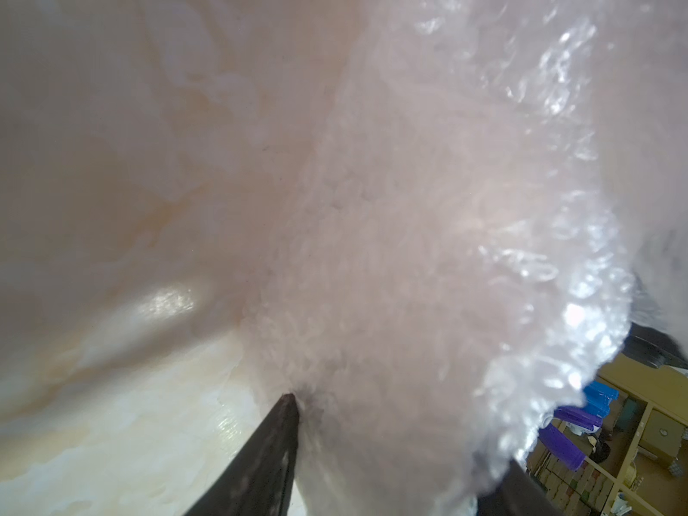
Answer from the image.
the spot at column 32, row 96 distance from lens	2.4 inches
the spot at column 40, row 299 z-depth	3.0 inches
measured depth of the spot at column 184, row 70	2.9 inches
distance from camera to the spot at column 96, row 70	2.6 inches
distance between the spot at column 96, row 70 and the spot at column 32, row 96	0.5 inches
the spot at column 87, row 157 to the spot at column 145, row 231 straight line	0.8 inches
